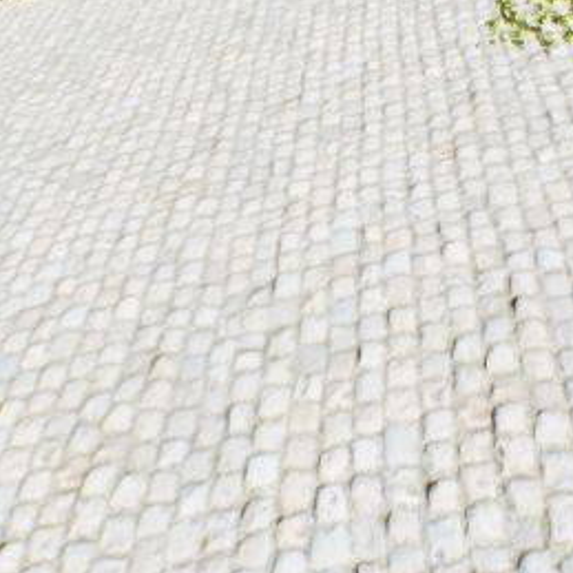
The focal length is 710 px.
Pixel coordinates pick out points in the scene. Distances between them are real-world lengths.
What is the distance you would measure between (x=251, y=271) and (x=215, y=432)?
4.37 feet

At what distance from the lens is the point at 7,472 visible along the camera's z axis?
201 inches

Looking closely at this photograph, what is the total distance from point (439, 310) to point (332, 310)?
0.76 metres

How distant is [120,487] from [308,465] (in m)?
1.15

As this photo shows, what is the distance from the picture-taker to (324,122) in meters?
6.65

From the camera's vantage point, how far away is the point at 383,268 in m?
5.17

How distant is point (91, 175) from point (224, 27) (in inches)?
109

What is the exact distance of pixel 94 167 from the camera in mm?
7300

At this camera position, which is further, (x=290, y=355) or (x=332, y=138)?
(x=332, y=138)

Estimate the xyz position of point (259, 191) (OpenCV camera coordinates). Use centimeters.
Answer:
(-20, -85, 624)

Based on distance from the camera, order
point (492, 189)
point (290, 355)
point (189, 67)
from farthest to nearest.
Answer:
point (189, 67) > point (492, 189) > point (290, 355)

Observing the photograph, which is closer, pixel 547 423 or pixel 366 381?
pixel 547 423

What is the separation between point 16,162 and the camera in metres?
7.79

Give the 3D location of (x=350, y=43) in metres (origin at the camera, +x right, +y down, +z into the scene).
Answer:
(0.70, -2.69, 7.53)

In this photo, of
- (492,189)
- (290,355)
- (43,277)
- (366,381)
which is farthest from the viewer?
(43,277)

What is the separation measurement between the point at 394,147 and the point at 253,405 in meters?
2.60

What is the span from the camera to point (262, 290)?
5.43 meters

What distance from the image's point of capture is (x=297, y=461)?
441 centimetres

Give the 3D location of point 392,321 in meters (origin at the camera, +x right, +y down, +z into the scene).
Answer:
(0.73, 0.22, 4.83)

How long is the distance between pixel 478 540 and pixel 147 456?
83.0 inches

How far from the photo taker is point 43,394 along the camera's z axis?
545cm

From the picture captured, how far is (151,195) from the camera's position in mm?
6675
